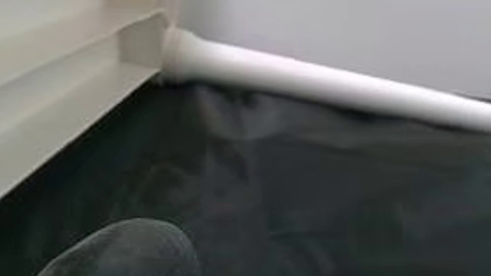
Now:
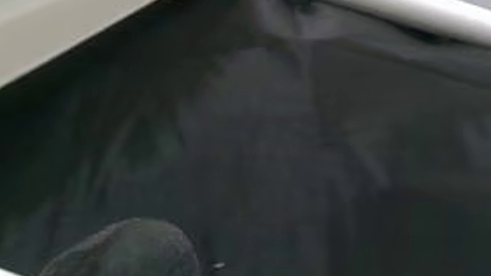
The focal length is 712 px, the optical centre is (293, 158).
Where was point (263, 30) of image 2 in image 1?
[210, 131]
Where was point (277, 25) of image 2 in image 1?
[222, 125]
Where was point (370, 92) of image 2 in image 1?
[312, 180]
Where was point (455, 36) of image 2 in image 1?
[386, 113]
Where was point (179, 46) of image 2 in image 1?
[133, 155]
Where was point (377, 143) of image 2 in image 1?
[321, 229]
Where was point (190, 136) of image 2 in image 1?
hidden
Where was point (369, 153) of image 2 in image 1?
[314, 240]
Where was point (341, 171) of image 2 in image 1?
[290, 261]
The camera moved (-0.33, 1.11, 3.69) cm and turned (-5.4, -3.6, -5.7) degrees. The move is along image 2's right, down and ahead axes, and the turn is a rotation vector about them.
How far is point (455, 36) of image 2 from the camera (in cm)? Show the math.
Same point in image 1: (386, 113)
Lens distortion: small
Corrected for the turn = (386, 113) rotated by (5.4, 3.6, 5.7) degrees = (441, 56)
Disparity in y = 56 - 36 = 20 px
Pixels from centre = 56 - 158 = -102 px
Depth = (focal length * move down - pixels from centre * move ahead) / disparity = (712 * 1.11 - (-102) * 3.69) / 20 = (790.32 - (-376.38)) / 20 = 1166.7 / 20 = 58.3 cm
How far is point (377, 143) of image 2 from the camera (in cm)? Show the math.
Same point in image 1: (321, 229)
Lens distortion: small
Corrected for the turn = (321, 229) rotated by (5.4, 3.6, 5.7) degrees = (362, 167)
Disparity in y = 167 - 143 = 24 px
Pixels from centre = 167 - 158 = 9 px
Depth = (focal length * move down - pixels from centre * move ahead) / disparity = (712 * 1.11 - 9 * 3.69) / 24 = (790.32 - 33.21) / 24 = 757.11 / 24 = 31.5 cm
